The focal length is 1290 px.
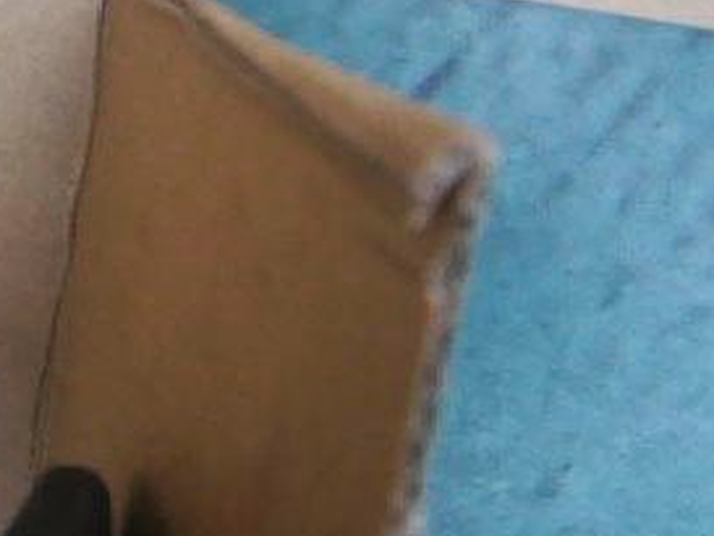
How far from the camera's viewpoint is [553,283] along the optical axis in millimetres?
159

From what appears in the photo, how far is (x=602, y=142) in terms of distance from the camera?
15.6 centimetres

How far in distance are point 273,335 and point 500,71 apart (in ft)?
0.247

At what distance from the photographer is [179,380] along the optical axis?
10.3 cm

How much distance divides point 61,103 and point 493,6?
0.051m

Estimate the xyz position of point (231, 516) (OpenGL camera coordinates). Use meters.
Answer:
(-0.009, -0.017, -0.090)

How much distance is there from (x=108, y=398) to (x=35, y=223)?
3.3 centimetres

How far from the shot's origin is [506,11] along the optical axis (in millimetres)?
151

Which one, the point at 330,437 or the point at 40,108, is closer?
the point at 330,437

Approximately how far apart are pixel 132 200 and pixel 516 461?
0.066 meters

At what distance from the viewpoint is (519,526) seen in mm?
167

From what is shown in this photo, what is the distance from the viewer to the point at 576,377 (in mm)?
163

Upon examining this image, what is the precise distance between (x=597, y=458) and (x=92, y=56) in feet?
0.258

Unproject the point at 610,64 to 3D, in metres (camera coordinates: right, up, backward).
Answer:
(0.029, 0.023, -0.153)

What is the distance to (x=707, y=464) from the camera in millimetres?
168

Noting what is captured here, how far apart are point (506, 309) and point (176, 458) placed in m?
0.066

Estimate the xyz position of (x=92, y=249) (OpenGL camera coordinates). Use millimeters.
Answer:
(-28, 2, -137)

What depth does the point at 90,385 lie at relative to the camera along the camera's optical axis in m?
0.133

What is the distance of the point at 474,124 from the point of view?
153 mm
